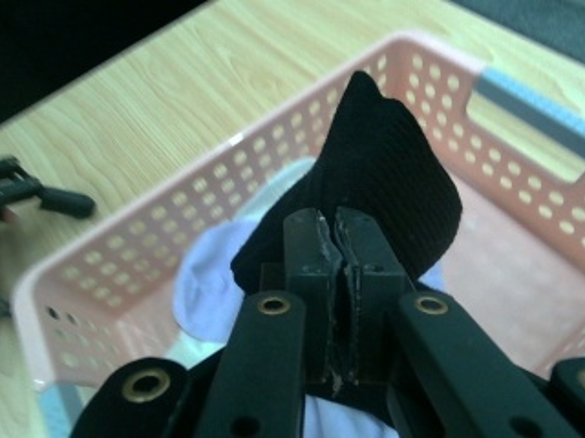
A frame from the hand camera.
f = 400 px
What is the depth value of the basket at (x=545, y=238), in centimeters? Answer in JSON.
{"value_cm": 25.9}
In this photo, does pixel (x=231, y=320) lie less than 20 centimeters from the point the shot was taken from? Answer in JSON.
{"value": false}
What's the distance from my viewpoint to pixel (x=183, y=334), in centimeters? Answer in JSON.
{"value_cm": 26.0}
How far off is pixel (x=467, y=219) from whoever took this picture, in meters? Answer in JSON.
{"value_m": 0.276}
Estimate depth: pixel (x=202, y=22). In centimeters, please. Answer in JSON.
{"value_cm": 43.7}
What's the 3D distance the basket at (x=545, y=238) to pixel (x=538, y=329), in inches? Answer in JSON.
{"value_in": 2.4}
